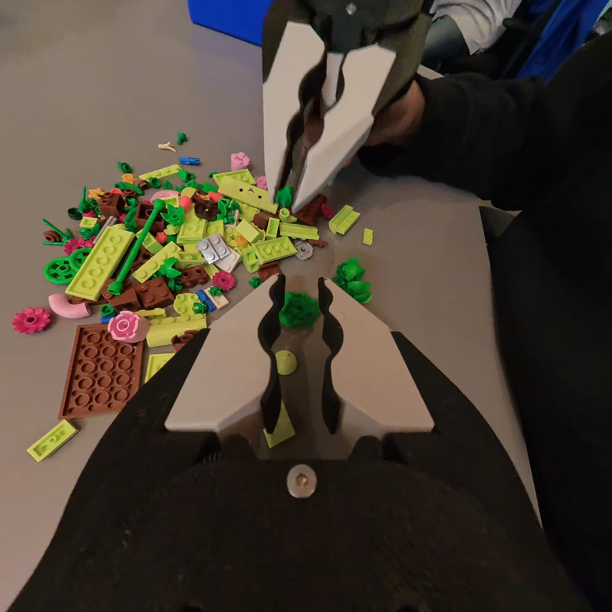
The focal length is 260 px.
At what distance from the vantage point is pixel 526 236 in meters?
0.252

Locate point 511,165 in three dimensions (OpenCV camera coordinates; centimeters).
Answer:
(23.7, -16.2, 29.6)

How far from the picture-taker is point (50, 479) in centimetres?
11.5

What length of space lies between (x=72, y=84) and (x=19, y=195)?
0.133 metres

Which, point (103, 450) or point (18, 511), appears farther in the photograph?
point (18, 511)

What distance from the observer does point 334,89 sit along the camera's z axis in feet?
0.558

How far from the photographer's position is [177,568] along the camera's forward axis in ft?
0.131

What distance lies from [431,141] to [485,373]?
0.773 ft

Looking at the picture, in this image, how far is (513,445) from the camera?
0.184m

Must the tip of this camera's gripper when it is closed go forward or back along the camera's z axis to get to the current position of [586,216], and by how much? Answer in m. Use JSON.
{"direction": "forward", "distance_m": 0.051}

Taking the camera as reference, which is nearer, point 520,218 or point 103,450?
point 103,450

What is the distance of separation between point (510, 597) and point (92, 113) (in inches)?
13.45

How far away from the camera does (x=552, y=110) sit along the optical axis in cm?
26.3

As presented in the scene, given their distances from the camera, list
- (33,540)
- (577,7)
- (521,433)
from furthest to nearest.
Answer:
(577,7) > (521,433) > (33,540)

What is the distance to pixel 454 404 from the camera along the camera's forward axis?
6.9 centimetres

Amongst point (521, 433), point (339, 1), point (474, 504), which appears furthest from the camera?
point (521, 433)

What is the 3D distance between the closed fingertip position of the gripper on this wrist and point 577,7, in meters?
1.892

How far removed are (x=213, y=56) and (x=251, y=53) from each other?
0.189ft

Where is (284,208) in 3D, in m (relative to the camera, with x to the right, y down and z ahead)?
(-0.017, -0.078, 0.205)

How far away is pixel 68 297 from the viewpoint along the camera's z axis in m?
0.148

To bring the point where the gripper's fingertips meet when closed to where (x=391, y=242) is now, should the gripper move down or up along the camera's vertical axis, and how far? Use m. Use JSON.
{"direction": "up", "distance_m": 0.046}

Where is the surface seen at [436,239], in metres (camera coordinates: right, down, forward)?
(0.135, -0.069, 0.265)

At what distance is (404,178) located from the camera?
299 millimetres

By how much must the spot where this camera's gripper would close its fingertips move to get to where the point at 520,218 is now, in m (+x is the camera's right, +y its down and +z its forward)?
(0.230, -0.079, 0.123)

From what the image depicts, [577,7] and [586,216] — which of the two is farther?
[577,7]
